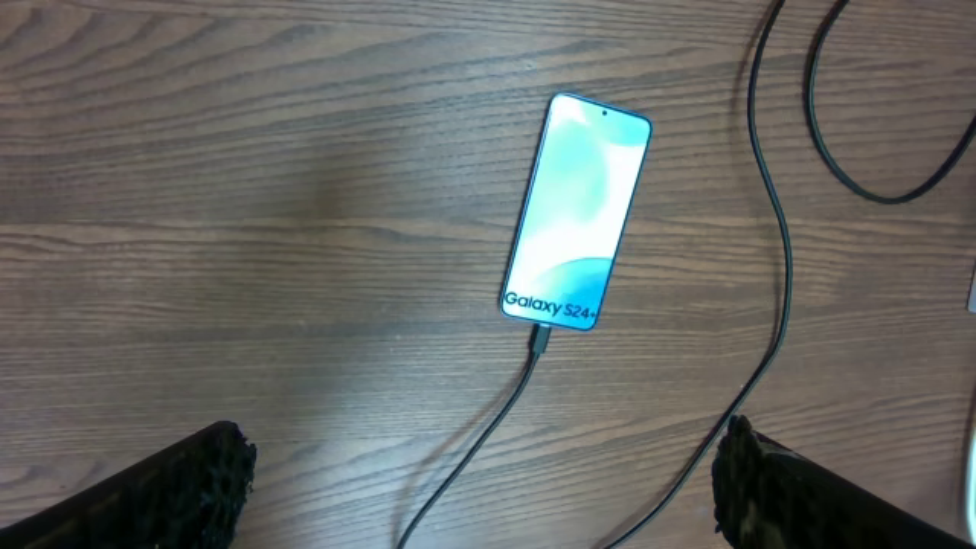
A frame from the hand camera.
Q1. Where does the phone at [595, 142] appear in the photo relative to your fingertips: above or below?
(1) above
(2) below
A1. 1

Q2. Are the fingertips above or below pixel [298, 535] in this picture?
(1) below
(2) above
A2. 2

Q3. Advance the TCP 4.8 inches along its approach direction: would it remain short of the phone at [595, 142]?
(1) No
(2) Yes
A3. 2

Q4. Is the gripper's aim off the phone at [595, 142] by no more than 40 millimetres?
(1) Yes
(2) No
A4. 2

